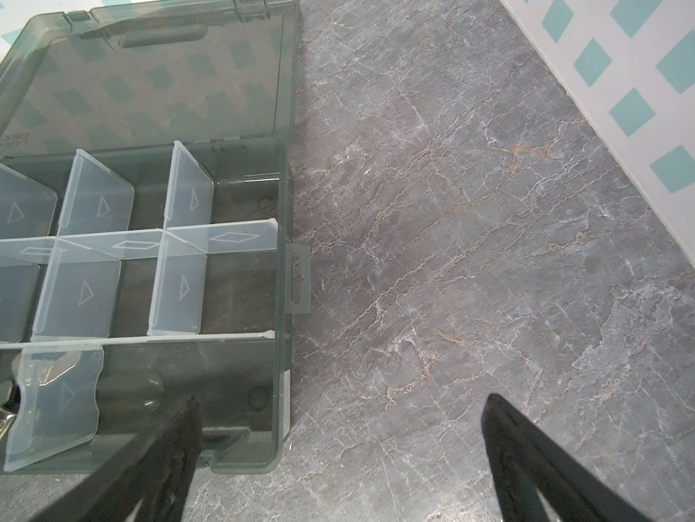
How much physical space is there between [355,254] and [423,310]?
65 millimetres

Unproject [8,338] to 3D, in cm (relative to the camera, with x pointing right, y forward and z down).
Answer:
(-25.8, 21.9, 5.5)

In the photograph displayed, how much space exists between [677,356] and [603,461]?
3.39 inches

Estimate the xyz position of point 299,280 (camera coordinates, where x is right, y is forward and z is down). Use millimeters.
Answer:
(-38, 228, 14)

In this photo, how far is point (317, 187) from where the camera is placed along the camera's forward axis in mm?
252

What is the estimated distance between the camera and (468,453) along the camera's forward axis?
0.198 metres

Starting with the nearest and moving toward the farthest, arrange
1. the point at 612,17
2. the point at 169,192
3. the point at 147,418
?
the point at 169,192 → the point at 147,418 → the point at 612,17

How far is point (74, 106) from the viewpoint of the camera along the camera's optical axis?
0.284 m

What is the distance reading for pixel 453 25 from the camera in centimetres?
28.9

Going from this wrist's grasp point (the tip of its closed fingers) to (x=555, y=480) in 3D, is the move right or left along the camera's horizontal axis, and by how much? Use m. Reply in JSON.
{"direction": "right", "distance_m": 0.048}

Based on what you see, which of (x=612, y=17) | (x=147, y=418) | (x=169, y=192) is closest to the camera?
(x=169, y=192)

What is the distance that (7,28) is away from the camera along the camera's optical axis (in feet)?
1.042

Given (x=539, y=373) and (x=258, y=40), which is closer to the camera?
(x=539, y=373)

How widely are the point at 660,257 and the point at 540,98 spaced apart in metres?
0.153

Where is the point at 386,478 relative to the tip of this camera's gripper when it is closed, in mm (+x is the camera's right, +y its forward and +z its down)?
(28, 101, 86)

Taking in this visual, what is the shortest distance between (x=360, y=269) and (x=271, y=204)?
92 millimetres

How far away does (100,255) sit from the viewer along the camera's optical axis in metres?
0.216

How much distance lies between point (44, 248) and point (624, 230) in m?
0.431

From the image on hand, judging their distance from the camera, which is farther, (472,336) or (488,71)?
(488,71)

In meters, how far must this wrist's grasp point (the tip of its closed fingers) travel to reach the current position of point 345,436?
0.125

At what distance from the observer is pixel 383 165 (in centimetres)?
25.4

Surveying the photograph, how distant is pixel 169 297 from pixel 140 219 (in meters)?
0.105

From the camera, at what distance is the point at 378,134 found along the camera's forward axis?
0.262 meters

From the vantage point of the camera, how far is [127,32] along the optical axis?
0.304 m

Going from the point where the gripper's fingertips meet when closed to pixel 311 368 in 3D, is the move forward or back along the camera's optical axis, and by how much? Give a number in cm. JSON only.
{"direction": "forward", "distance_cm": 11.9}

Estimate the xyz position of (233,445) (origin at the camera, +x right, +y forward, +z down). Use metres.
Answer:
(-0.069, 0.179, 0.104)

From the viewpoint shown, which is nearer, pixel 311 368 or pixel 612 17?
pixel 311 368
